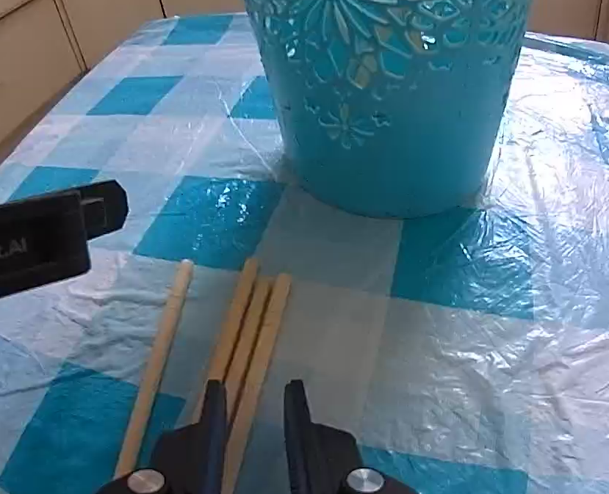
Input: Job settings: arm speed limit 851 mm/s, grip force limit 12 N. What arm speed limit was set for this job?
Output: The arm speed limit is 851 mm/s.
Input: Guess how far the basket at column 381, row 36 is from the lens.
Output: 12.7 cm
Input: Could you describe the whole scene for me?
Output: A table is covered with a shiny blue and white checkered plastic cloth, and a turquoise container with cut-out flower patterns stands on it. Four thin, light wooden sticks lie in front of it, three close together and one a little apart to the left. Dark gripper fingers reach in from the bottom edge, and another black device part juts in from the left.
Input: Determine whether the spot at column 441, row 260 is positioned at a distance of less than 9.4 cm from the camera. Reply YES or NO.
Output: NO
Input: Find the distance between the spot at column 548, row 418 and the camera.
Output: 12.1 cm
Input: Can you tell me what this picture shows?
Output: A robot gripper is positioned over some thin wooden sticks on a checkered tablecloth, with a turquoise basket behind them.
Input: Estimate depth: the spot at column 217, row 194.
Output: 20.9 cm
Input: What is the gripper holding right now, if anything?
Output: Nothing that can be seen.
